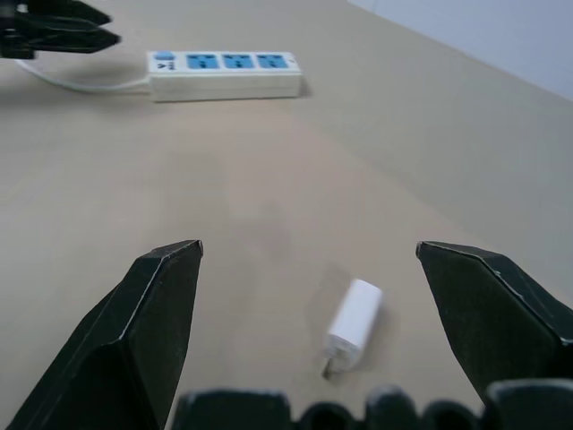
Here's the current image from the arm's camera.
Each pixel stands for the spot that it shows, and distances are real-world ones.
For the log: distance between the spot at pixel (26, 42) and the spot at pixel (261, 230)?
292 mm
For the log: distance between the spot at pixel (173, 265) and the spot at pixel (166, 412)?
29 mm
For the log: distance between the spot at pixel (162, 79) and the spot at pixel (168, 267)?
356 mm
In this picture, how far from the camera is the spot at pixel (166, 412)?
69 mm
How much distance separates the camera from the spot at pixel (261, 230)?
289 mm
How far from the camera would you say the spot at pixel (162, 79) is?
377 mm
